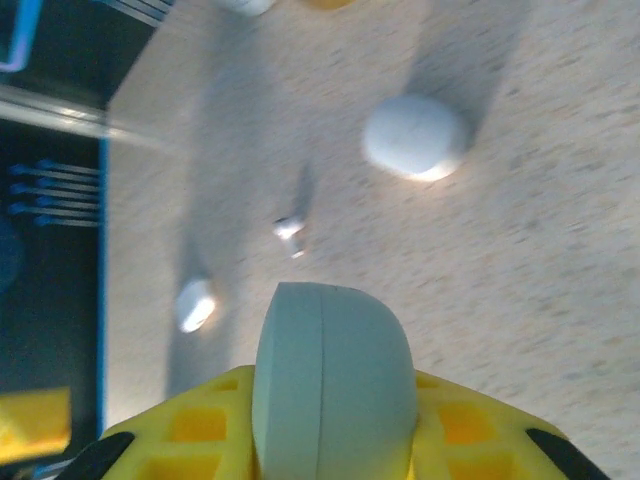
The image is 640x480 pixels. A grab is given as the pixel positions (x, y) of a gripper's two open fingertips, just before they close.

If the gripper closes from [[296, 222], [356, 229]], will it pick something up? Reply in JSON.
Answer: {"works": false, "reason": "finger_hits_object"}

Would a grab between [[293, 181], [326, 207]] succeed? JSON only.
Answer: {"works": false, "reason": "misses"}

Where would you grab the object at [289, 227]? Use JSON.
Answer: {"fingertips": [[272, 238], [320, 215]]}

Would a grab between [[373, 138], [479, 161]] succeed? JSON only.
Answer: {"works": true}

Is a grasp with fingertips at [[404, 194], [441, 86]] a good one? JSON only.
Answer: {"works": true}

